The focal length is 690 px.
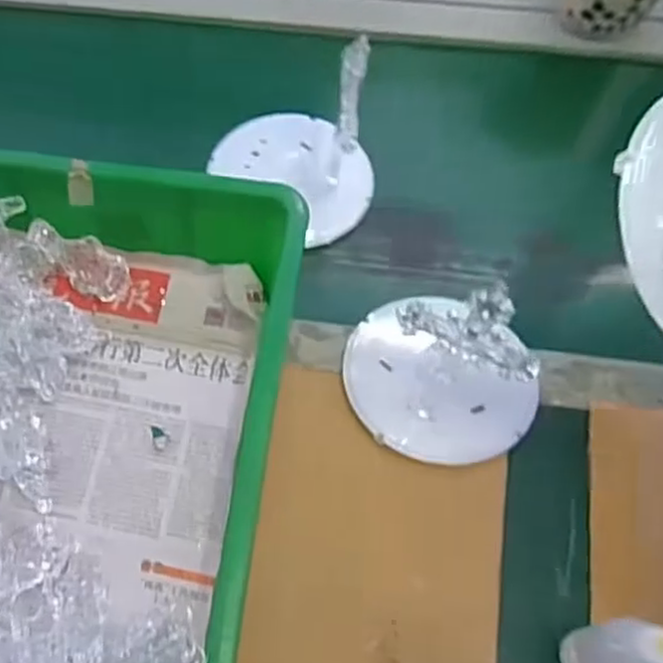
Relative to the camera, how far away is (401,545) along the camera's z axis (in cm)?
45.3

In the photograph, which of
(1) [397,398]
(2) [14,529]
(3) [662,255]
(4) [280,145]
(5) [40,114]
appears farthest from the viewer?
(5) [40,114]

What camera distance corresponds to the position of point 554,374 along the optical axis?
1.755ft

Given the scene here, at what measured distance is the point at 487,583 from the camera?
44.8 cm

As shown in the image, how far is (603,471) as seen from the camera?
49.9cm

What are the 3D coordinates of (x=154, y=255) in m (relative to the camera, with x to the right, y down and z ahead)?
(-0.136, -0.056, 0.519)

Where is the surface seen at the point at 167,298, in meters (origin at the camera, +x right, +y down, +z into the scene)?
(-0.125, -0.024, 0.512)

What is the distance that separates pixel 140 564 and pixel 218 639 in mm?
109

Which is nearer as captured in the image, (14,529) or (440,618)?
(14,529)

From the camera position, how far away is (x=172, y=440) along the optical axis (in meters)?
0.46

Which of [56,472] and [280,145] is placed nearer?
[56,472]

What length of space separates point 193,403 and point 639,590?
1.016ft

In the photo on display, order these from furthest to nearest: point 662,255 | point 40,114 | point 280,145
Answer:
point 40,114 → point 280,145 → point 662,255

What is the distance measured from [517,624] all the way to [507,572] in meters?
0.03

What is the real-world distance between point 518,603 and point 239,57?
723mm

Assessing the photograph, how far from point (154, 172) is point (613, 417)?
1.158ft

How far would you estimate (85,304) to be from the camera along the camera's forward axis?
501mm

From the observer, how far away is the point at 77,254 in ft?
1.61

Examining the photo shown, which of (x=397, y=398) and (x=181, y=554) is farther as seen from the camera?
(x=397, y=398)

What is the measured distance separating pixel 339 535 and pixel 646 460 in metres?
0.21

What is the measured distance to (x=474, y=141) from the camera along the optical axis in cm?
91.9

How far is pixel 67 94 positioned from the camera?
885 millimetres

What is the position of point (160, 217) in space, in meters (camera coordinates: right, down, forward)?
(-0.121, -0.077, 0.479)
